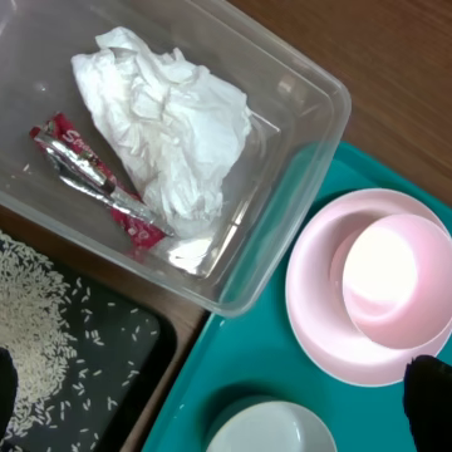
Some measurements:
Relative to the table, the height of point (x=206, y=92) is 38 millimeters.
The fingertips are 270 millimeters off the table.
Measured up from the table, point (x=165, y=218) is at 39 millimeters.
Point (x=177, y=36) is 23 millimeters above the table.
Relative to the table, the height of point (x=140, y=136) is 44 millimeters.
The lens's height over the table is 363 millimeters.
